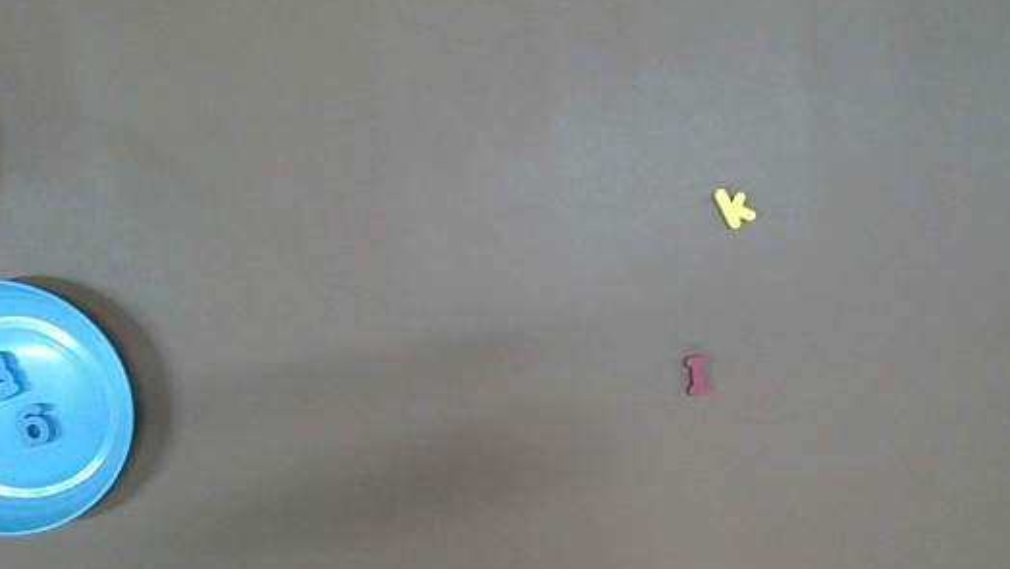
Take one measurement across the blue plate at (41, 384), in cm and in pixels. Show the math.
Actual size ~ 18.6 cm
Edges: (44, 292), (44, 529)
Size in pixels = 529 - 292 = 237 px
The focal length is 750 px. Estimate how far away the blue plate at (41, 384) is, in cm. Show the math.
Distance from the camera = focal length * actual size / size in pixels = 750 * 18.6 / 237 = 58.9 cm
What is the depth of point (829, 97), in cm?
58.0
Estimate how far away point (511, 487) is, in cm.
60.8
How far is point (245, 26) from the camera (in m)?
0.56
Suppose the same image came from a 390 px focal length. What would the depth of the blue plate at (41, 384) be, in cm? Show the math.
Distance from the camera = focal length * actual size / size in pixels = 390 * 18.6 / 237 = 30.6 cm
